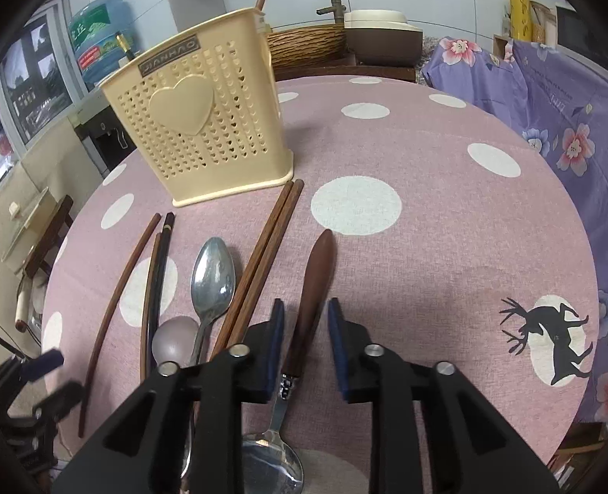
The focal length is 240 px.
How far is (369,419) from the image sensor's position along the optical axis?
0.092 meters

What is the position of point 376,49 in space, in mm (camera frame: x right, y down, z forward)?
(203, -550, 471)

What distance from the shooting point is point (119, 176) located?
1.149 feet

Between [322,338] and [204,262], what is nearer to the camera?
[322,338]

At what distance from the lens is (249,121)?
0.528ft

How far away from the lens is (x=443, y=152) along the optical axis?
21.0 cm

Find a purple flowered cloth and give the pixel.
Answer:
[557, 111]

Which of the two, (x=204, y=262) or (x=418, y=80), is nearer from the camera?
(x=204, y=262)

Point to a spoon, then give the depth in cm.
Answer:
[313, 282], 14.3 cm

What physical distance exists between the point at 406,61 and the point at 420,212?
634 millimetres

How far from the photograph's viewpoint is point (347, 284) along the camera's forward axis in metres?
0.141

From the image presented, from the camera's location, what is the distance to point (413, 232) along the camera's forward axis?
0.155 metres

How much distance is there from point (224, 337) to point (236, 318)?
15 mm

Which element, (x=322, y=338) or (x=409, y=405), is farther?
(x=322, y=338)

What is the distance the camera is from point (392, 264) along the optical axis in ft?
0.470

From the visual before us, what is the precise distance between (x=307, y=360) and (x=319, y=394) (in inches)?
0.80

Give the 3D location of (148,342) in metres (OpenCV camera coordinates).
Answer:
(-0.110, 0.068, 0.132)

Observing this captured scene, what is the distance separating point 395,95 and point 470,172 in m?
0.242

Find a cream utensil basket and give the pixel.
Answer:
(205, 138)

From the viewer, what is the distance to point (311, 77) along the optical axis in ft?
1.572
